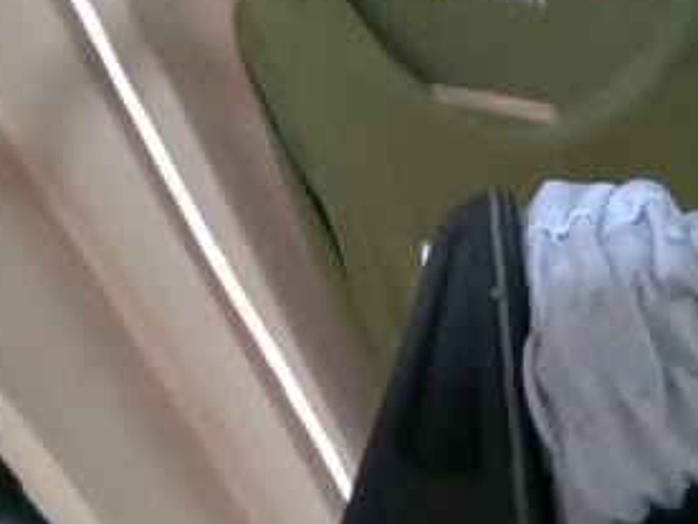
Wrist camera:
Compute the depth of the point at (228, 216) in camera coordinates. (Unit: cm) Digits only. 67.6
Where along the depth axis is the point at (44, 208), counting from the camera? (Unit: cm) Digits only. 64.3
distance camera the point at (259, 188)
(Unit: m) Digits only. 0.662
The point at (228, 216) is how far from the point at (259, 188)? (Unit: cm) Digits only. 3.6
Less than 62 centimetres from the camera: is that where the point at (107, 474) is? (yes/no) No
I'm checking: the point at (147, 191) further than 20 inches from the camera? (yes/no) Yes
